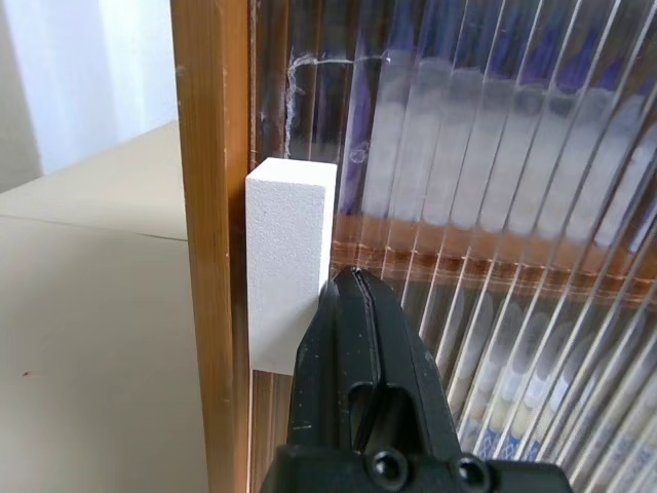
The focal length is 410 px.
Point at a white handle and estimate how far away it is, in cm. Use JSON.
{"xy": [290, 263], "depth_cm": 9.2}
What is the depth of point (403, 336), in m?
0.080
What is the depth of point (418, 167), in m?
0.101
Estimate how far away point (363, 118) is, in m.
0.098
